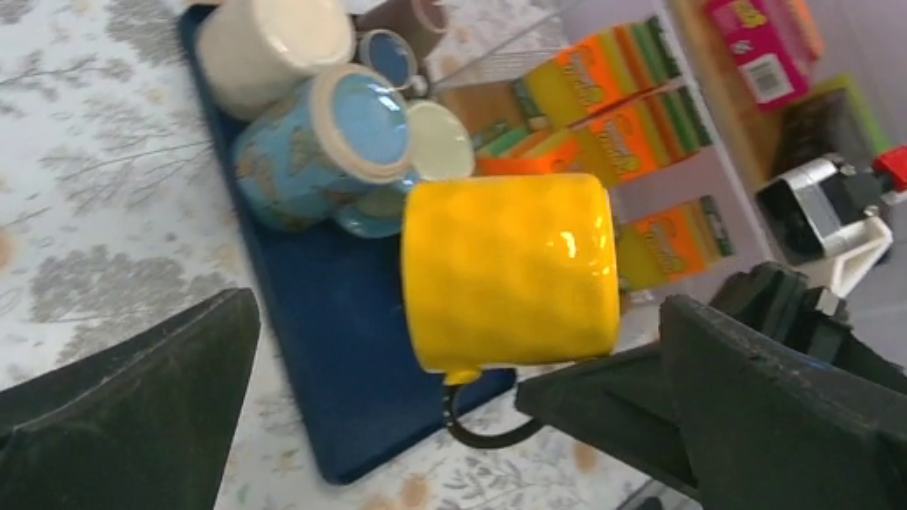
how much further forward from fingertips to the yellow mug @ (508, 258)
A. 1.9 centimeters
B. 4.0 centimeters
C. 17.3 centimeters
D. 8.3 centimeters
Answer: D.
what's the forward distance to the speckled mug @ (330, 144) from the fingertips along the gripper's axis
A. 22.1 centimeters
B. 12.2 centimeters
Answer: A.
The dark blue tray @ (330, 284) within 20 centimeters of the fingers' ends?
A. No
B. Yes
Answer: A.
Tell me which way, left or right, the TCP should go for the speckled mug @ (330, 144).
A. left
B. right
Answer: A.
Which direction and how far sideways to align the fingertips with the yellow mug @ (508, 258)?
Answer: 1.9 centimeters to the right
